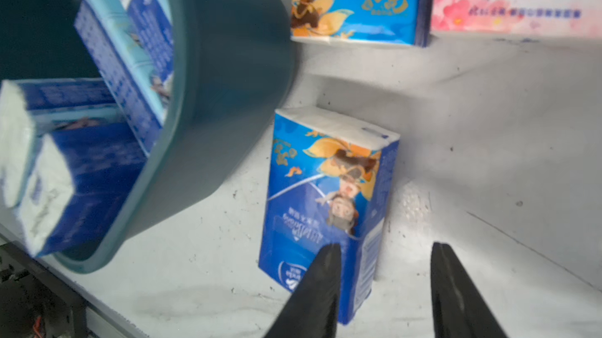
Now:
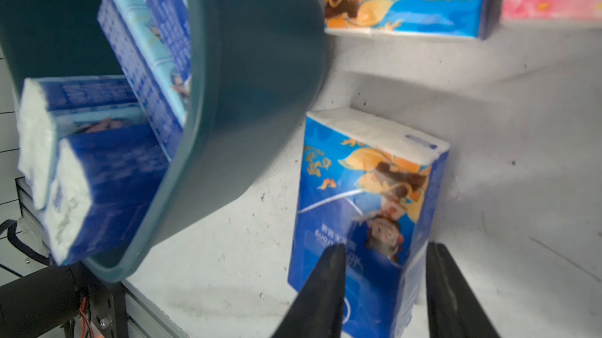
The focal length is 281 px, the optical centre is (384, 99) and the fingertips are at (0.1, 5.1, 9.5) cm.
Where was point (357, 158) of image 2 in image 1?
[319, 147]
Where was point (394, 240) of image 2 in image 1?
[351, 216]
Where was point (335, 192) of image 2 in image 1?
[301, 178]
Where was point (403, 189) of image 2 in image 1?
[357, 171]
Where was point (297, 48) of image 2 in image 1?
[267, 52]
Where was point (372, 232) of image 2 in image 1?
[332, 210]
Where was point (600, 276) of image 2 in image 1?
[519, 238]
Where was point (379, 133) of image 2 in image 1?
[339, 126]
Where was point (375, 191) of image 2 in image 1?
[334, 174]
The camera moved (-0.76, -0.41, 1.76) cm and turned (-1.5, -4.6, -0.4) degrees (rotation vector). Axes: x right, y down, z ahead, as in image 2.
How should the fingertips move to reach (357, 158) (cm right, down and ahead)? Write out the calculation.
Same point in image 1: (319, 147)
Lens distortion: small
Corrected for the turn = (319, 147) rotated by (1.5, 4.6, 0.4) degrees = (342, 138)
Shift in y = 138 - 158 = -20 px
Pixels from centre = 138 - 99 = 39 px
Depth = (focal length * move down - pixels from centre * move ahead) / shift = (281 * (-0.41) - 39 * 1.76) / (-20) = (-115.21 - 68.64) / (-20) = -183.85 / (-20) = 9.2 cm
Right of the camera = (x - centre x) * depth / focal length = (357 - 384) * 9.2 / 281 = -0.9 cm
Down from the camera = (y - centre y) * depth / focal length = (158 - 99) * 9.2 / 281 = 1.9 cm
Offset = (right, down, depth) - fingertips = (-0.9, 1.9, 9.2) - (0.1, 5.1, 9.5) = (-1.0, -3.2, -0.3) cm
If I closed now, would that point be between the fingertips? no
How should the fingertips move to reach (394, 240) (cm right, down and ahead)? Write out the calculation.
Same point in image 1: (351, 216)
Lens distortion: small
Corrected for the turn = (351, 216) rotated by (1.5, 4.6, 0.4) degrees = (373, 207)
Shift in y = 207 - 240 = -33 px
Pixels from centre = 207 - 99 = 108 px
Depth = (focal length * move down - pixels from centre * move ahead) / shift = (281 * (-0.41) - 108 * 1.76) / (-33) = (-115.21 - 190.08) / (-33) = -305.29 / (-33) = 9.3 cm
Right of the camera ≈ 0.4 cm
Down from the camera ≈ 4.3 cm
Offset = (right, down, depth) - fingertips = (0.4, 4.3, 9.3) - (0.1, 5.1, 9.5) = (0.3, -0.8, -0.2) cm
If I closed now, would that point be between the fingertips? yes
